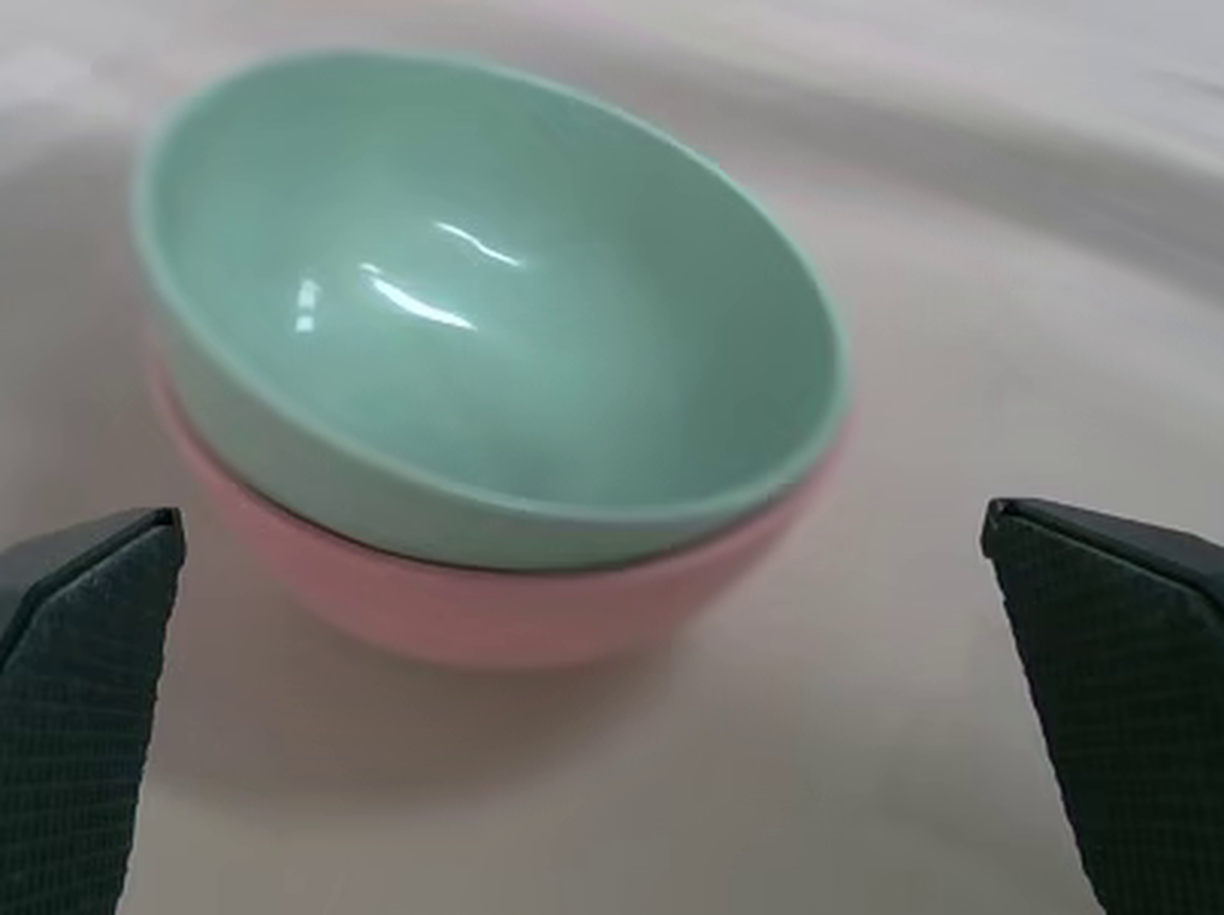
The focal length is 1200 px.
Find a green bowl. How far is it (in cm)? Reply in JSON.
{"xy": [472, 321], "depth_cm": 28.9}
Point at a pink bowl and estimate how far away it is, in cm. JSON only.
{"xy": [412, 608], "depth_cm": 19.1}
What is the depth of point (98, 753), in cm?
8.1
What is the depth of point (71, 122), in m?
0.370
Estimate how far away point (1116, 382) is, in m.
0.313
